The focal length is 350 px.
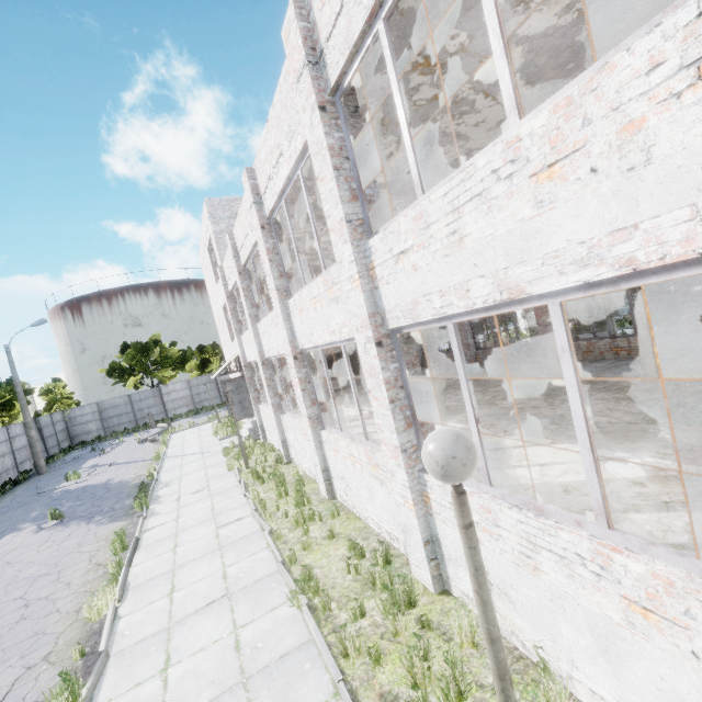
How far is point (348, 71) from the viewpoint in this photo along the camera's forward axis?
4.73 meters

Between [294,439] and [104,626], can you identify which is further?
[294,439]

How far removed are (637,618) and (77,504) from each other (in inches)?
739

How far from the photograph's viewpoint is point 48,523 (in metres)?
13.0

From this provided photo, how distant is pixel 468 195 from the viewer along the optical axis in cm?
332

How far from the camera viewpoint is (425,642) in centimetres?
424

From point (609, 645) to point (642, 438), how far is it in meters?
4.24

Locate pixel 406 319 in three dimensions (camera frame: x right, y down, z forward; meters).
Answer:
(0.74, -0.42, 4.68)

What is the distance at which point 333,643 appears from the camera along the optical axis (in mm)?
4930

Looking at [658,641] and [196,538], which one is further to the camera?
[196,538]

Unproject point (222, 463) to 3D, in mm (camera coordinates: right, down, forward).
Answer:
(-5717, 4987, 15570)

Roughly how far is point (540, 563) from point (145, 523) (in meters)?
11.3

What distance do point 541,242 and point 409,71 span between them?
14.5ft

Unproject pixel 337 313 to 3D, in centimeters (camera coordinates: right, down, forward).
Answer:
(-26, -71, 659)

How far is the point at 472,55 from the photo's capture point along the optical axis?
17.8 feet

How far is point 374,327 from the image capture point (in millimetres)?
5199

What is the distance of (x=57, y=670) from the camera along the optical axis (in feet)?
18.6

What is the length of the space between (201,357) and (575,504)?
1867 inches

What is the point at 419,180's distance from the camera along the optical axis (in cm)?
402

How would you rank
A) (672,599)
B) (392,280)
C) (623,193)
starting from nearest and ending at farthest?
(623,193)
(672,599)
(392,280)

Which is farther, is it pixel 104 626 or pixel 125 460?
pixel 125 460

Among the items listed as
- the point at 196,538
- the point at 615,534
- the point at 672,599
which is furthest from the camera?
the point at 196,538

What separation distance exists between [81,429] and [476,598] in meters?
43.9
